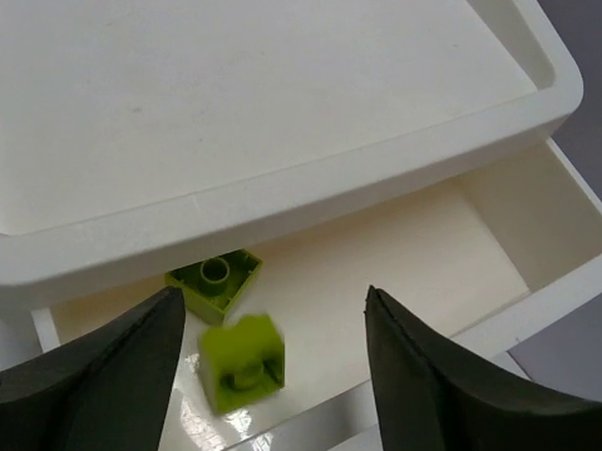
Which one's nearer, pixel (21, 192) or the blurred yellow-green lego located at (242, 365)?
Pixel (21, 192).
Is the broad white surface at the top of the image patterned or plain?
The surface is plain, with no printed pattern.
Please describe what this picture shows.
The picture shows two dark gripper fingers in front of an open white drawer that contains two green toy blocks.
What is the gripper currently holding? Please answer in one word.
Nothing
What's the 3D distance pixel (343, 355) to pixel (159, 219)? No need to be exact.
12 cm.
I'm wondering how far the white cabinet located at (208, 63) is from the blurred yellow-green lego located at (242, 365). No need to be exact.
13 cm.
